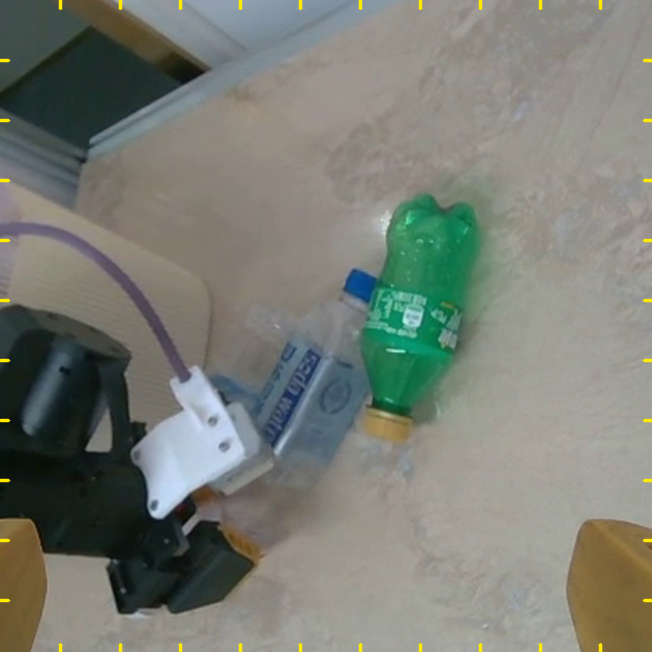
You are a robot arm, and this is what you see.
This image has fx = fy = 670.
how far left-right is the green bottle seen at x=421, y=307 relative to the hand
70 mm right
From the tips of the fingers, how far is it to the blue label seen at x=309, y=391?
357 mm
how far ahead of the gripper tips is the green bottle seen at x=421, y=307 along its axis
300 mm
